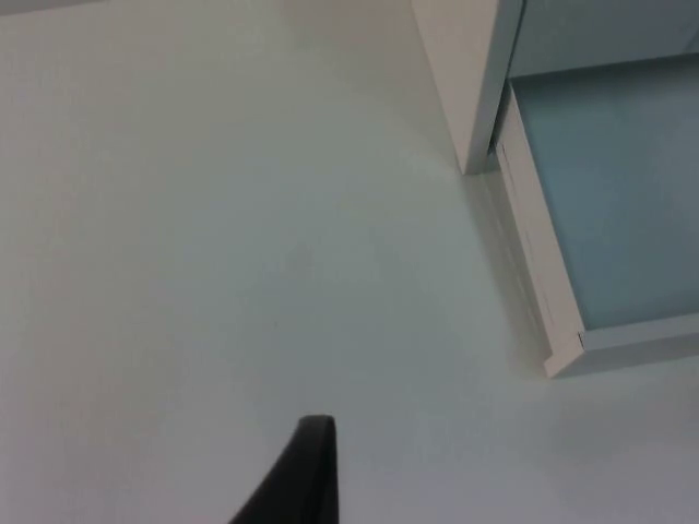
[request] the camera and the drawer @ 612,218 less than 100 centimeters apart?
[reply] yep
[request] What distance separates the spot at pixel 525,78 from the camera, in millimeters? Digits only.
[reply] 451
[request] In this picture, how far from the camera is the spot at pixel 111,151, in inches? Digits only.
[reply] 21.5
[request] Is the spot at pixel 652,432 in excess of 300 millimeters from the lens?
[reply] yep
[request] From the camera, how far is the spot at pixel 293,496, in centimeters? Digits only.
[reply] 8.9
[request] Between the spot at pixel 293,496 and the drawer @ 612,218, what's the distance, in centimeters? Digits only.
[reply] 46.0
